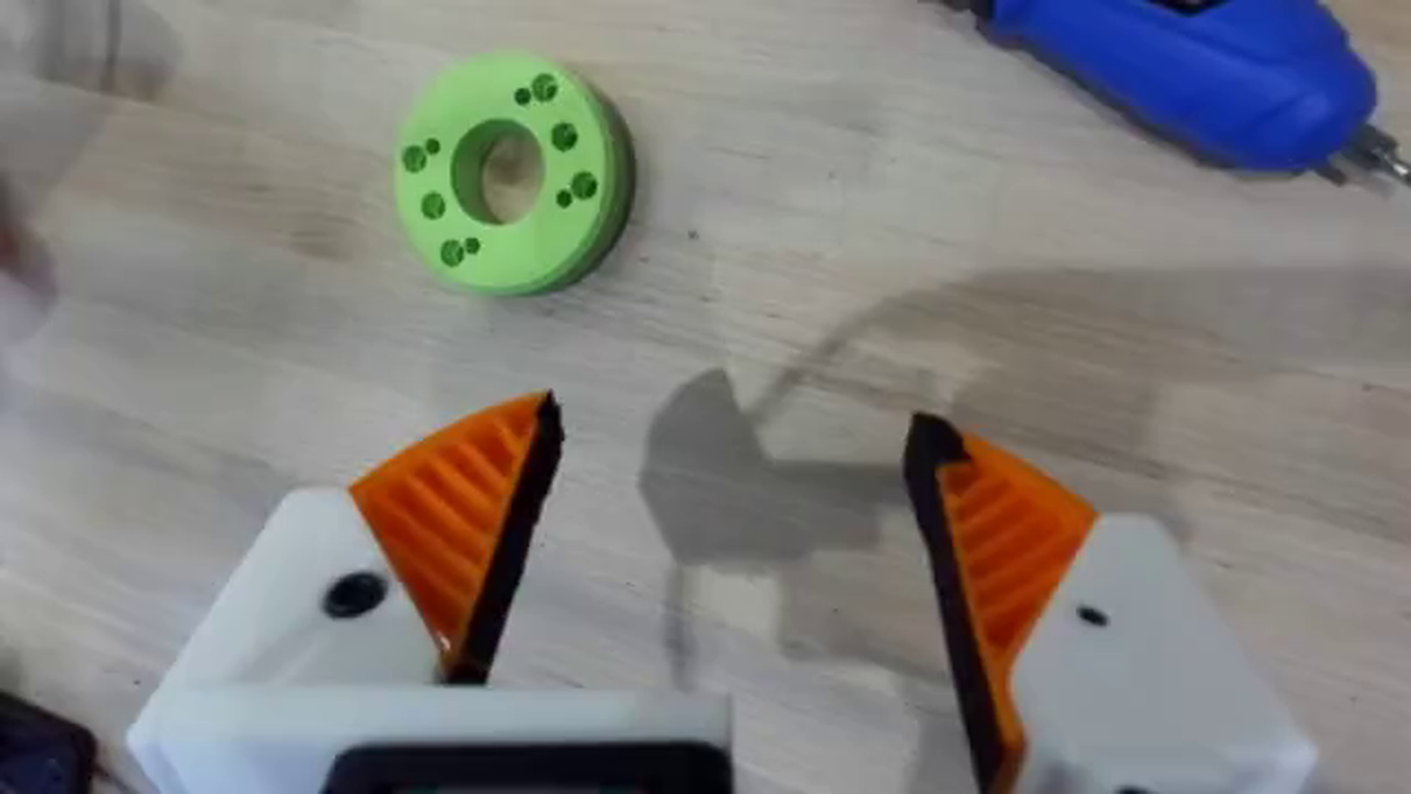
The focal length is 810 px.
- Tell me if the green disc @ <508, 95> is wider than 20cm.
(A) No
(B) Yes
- A
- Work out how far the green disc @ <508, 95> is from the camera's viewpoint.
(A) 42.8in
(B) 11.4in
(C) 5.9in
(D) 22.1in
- B
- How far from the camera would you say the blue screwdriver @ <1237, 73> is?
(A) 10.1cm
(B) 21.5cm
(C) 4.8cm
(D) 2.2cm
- B
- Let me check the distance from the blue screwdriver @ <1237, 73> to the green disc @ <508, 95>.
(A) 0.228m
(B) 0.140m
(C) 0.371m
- A
